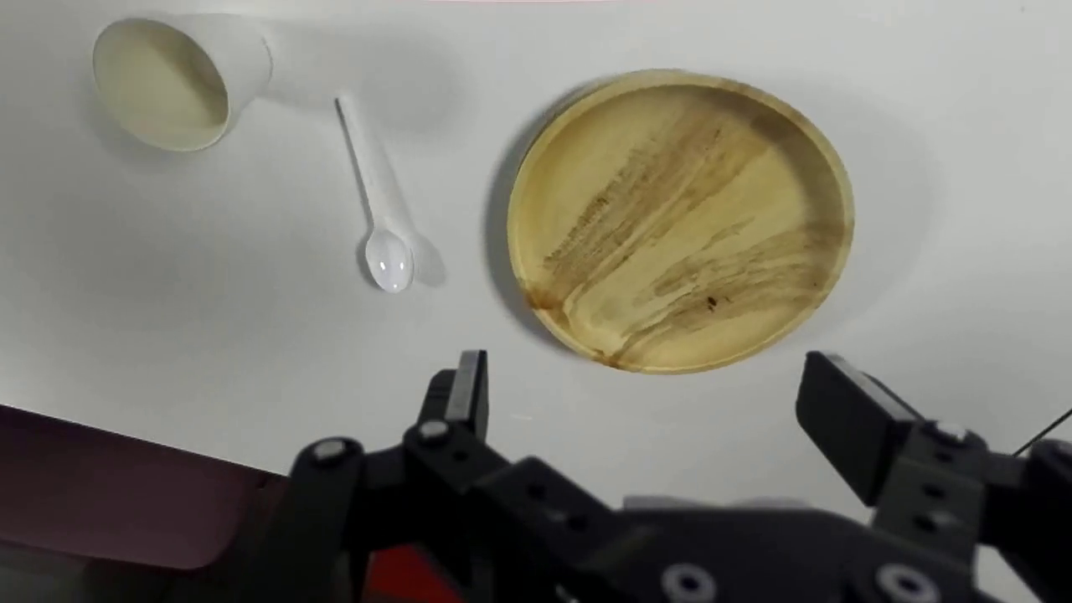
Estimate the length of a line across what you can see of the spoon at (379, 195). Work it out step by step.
True size: about 15.1 cm
Opposite edges: (365, 119), (398, 291)
Size in pixels = sqrt((398 - 365)^2 + (291 - 119)^2) = 175 px
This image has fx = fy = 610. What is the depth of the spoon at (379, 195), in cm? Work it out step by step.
Depth = focal length * true size / size in pixels = 610 * 15.1 / 175 = 52.6 cm
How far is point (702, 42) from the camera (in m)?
0.43
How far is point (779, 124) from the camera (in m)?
0.41
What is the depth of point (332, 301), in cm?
55.2
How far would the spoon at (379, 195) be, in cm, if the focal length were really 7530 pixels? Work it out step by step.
Depth = focal length * true size / size in pixels = 7530 * 15.1 / 175 = 649.7 cm
